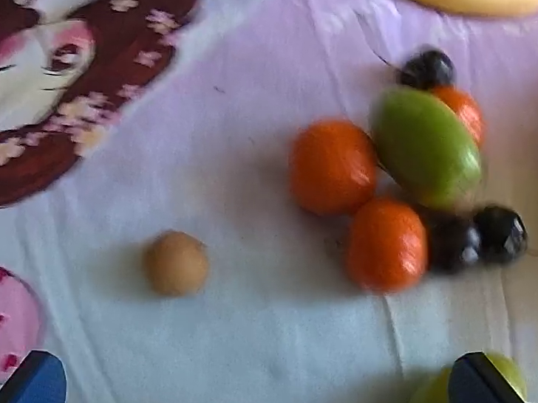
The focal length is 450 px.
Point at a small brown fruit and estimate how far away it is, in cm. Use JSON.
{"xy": [176, 263], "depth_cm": 16.5}
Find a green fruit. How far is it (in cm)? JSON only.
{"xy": [426, 150], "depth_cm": 15.8}
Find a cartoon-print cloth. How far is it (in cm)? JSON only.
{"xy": [20, 93], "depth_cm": 22.1}
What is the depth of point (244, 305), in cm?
17.7
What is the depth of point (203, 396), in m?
0.16
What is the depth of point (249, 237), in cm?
18.9
